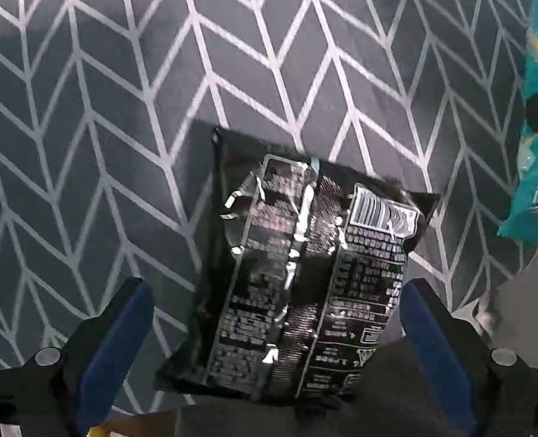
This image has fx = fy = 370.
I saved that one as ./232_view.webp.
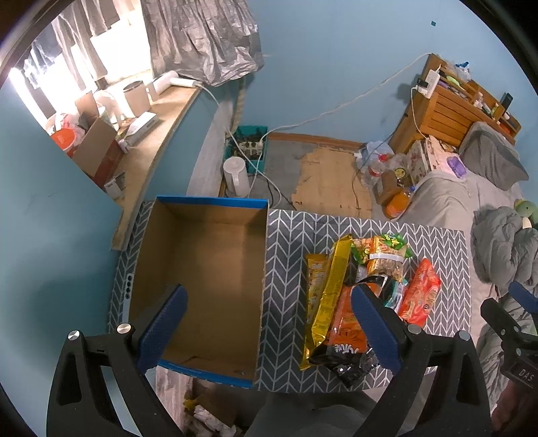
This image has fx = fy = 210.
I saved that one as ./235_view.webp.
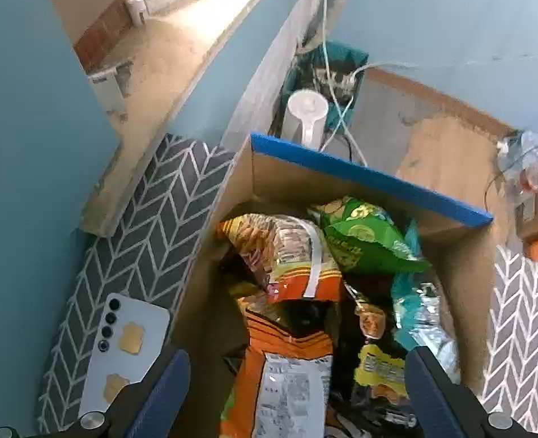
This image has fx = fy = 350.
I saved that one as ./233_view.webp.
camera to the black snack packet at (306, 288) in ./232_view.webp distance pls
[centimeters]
12.6 cm.
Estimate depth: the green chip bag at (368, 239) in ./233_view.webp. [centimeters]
24.5 cm.
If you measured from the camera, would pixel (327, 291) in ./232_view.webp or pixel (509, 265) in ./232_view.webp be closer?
Pixel (327, 291) in ./232_view.webp.
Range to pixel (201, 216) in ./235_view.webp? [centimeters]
42.5 cm.
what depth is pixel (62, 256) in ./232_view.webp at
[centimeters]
14.3 cm.
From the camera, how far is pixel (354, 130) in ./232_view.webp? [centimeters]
15.1 cm.
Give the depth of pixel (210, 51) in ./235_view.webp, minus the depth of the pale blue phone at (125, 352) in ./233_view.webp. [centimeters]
29.4 cm.
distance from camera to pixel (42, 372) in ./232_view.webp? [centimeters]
6.6 cm.
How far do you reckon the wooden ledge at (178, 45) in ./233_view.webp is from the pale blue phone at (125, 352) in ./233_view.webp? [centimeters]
38.1 cm.
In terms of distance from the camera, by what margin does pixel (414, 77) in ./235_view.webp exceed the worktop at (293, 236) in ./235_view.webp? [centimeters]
31.4 cm.
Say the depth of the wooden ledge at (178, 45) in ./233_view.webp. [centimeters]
42.0 cm.
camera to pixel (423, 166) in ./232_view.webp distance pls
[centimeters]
15.7 cm.
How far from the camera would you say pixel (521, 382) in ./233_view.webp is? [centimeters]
30.0 cm.
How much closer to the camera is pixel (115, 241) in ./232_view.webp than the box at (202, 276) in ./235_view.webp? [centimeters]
26.2 cm.
